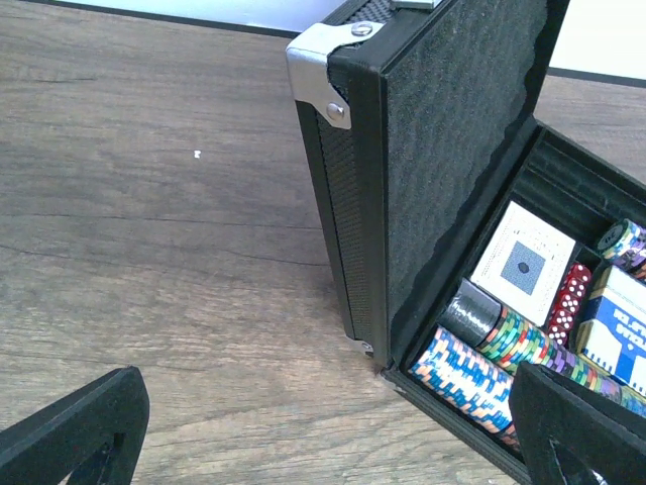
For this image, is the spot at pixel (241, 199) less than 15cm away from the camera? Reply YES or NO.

NO

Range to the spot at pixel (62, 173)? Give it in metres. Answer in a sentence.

From where the picture was taken, the spot at pixel (62, 173) is about 0.318m away.

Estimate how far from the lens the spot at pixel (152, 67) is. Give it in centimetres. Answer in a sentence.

The z-distance from the camera to the spot at pixel (152, 67) is 37.9cm.

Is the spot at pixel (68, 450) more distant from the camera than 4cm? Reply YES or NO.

YES

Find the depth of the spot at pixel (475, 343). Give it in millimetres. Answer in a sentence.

The spot at pixel (475, 343) is at a depth of 277mm.

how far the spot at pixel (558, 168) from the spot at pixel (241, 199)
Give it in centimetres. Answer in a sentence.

The estimated distance from the spot at pixel (241, 199) to the spot at pixel (558, 168) is 31.1cm.

